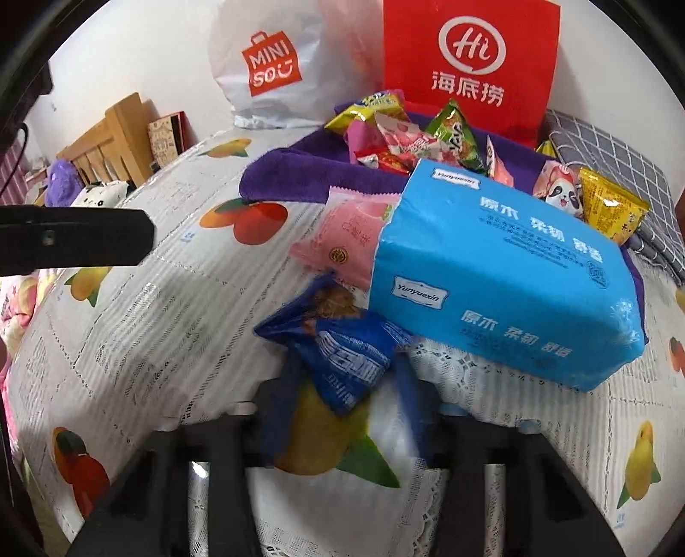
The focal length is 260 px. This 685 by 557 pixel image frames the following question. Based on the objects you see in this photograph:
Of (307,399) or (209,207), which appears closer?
(307,399)

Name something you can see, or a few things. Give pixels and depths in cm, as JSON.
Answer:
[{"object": "blue tissue pack", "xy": [505, 274], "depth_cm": 8.9}, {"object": "pink packet", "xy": [343, 236], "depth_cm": 15.4}, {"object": "fruit-print tablecloth", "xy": [141, 326], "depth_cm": 13.6}]

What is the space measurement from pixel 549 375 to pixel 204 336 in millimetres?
198

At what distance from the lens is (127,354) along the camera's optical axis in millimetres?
121

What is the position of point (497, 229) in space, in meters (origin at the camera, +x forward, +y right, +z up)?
(0.100, 0.065, 0.027)

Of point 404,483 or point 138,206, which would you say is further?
point 138,206

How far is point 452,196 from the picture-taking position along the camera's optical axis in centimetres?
11.4

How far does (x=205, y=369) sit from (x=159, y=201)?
0.752 ft

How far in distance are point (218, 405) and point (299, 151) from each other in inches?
7.69

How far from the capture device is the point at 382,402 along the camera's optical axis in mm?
116

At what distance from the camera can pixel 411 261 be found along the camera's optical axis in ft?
0.333

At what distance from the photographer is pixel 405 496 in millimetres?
86

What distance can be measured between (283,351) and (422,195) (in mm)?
104

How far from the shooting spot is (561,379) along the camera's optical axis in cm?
10.8

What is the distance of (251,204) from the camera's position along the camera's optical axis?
0.690ft

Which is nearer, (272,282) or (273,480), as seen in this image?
(273,480)

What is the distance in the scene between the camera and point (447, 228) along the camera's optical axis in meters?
0.102

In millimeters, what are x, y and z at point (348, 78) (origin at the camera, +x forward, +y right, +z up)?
(278, 0, 297)
